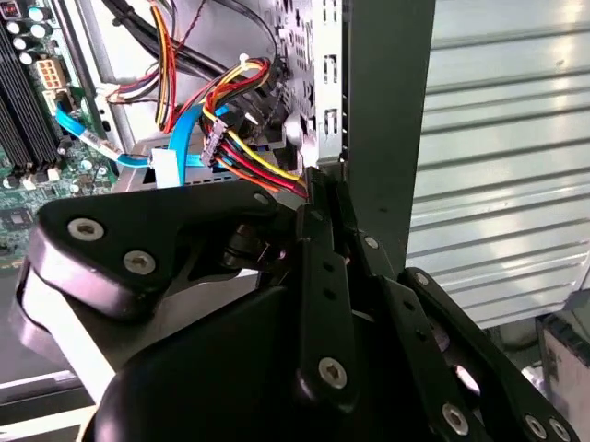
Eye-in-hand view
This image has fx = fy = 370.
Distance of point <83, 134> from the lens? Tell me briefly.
About 241 mm.

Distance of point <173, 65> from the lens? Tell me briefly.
About 232 mm.

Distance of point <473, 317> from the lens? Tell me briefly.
About 538 mm.

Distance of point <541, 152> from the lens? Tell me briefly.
About 412 mm.

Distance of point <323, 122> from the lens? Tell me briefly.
About 163 mm.

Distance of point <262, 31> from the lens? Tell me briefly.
About 284 mm.

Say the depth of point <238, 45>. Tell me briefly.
288 mm, roughly.

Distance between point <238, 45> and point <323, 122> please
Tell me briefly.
Around 168 mm.

